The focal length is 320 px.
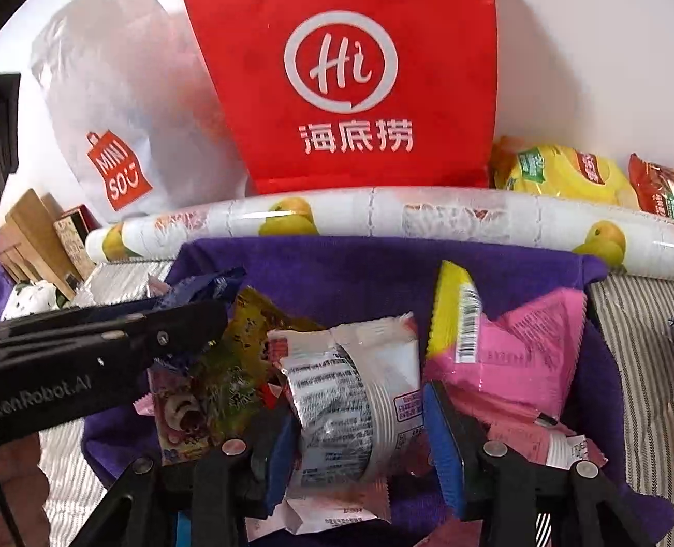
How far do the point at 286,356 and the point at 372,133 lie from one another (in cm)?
19.9

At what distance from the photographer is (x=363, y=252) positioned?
236 millimetres

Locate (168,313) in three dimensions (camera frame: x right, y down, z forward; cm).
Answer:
(-6.6, 1.4, 11.2)

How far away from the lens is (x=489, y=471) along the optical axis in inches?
2.41

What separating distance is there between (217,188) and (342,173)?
140 mm

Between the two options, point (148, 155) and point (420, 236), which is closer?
point (420, 236)

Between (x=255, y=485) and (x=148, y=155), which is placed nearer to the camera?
(x=255, y=485)

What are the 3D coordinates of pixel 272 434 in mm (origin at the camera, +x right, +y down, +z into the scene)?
(-19, 45, 81)

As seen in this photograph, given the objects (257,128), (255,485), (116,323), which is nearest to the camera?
(255,485)

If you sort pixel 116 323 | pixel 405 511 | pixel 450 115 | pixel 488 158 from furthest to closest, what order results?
pixel 488 158 → pixel 450 115 → pixel 405 511 → pixel 116 323

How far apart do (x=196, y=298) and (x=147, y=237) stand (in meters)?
0.219

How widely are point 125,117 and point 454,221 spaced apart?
12.09 inches

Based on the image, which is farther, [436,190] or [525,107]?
[525,107]

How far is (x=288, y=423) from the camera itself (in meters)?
0.088

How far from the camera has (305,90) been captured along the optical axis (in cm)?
22.2

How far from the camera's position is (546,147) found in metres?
0.255

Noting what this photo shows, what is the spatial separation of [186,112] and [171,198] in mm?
91

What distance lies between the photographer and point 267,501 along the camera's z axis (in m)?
0.060

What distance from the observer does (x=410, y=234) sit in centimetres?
22.4

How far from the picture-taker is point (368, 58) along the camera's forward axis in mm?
190

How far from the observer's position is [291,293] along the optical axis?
250 millimetres

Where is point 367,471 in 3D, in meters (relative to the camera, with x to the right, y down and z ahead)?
(0.010, 0.073, 0.101)

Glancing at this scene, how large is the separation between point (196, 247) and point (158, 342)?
0.189 meters
